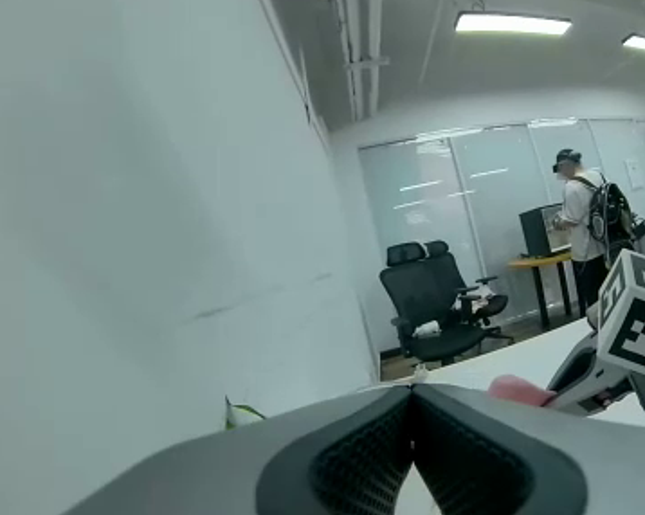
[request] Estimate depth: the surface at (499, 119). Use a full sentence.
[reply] The estimated depth of the surface at (499, 119) from the camera is 256 centimetres.
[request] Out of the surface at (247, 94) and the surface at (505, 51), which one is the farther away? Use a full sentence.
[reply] Comparing the surface at (247, 94) with the surface at (505, 51), the object at greater depth is the surface at (505, 51).
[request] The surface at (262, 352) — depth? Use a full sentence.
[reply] The surface at (262, 352) lies at roughly 50 centimetres from the camera.
